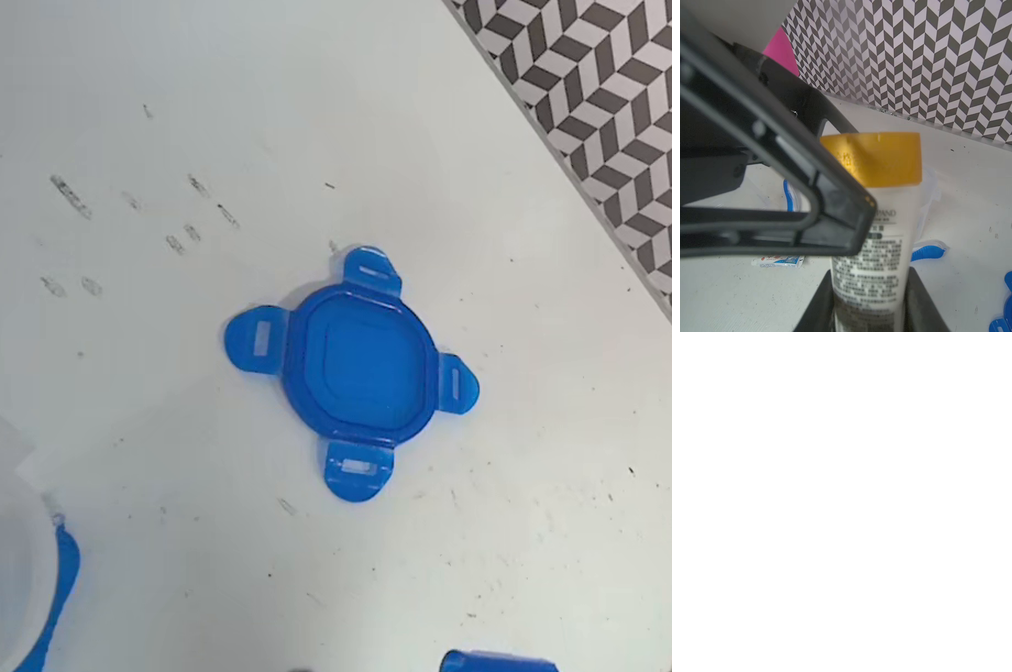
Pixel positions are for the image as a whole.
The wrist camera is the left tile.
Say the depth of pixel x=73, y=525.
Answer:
approximately 13 in
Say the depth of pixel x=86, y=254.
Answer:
approximately 15 in
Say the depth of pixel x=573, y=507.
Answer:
approximately 18 in
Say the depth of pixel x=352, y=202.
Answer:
approximately 18 in
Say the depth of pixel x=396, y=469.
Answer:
approximately 16 in
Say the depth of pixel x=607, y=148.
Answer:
approximately 24 in
